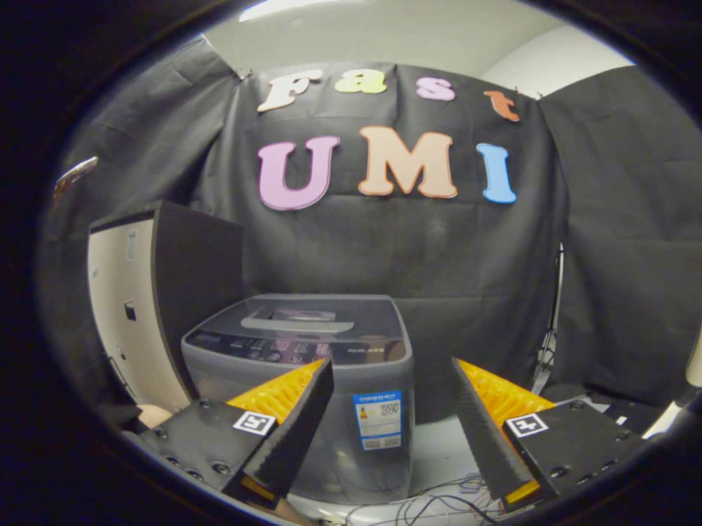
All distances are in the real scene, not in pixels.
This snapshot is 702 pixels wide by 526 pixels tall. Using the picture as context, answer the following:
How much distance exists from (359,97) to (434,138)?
0.383 m

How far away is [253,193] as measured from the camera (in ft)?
2.609

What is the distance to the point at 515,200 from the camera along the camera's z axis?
2.444ft

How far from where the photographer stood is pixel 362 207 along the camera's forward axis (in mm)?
774

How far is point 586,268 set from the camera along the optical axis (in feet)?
1.970

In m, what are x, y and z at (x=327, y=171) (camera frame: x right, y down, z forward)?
(-0.091, -0.359, 0.771)

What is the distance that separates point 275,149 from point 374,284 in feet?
2.234

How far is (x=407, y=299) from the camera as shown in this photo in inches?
30.48

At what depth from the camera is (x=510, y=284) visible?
2.445 feet

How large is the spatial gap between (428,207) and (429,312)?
1.367 ft

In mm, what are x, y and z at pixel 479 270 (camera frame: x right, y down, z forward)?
(450, 29, 759)

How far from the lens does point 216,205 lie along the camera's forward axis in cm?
79.6

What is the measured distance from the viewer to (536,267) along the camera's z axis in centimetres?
74.6

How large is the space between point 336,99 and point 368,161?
395 millimetres

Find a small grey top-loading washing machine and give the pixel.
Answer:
(355,380)
